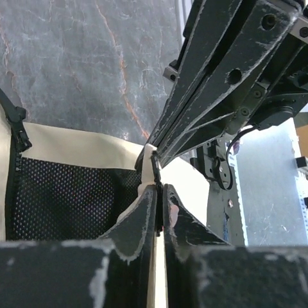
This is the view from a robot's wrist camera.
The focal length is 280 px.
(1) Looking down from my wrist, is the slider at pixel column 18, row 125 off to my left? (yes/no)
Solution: Yes
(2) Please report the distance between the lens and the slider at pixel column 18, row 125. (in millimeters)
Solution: 194 mm
